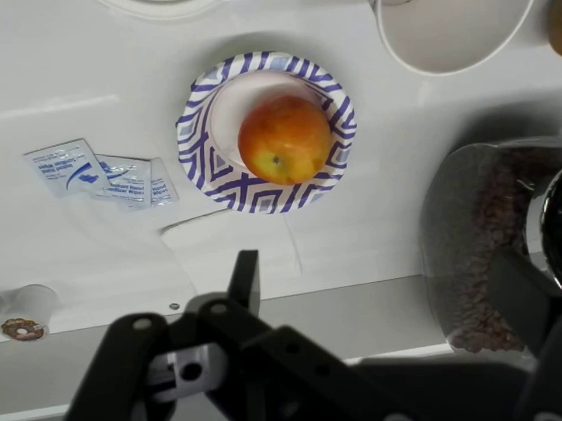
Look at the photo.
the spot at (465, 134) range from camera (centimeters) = 41.1
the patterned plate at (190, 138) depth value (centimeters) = 35.1
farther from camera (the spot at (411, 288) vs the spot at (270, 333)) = spot at (411, 288)
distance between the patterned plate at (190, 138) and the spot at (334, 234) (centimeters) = 20.5
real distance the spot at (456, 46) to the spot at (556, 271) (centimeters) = 17.3
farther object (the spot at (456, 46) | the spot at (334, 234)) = spot at (334, 234)
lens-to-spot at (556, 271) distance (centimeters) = 29.8
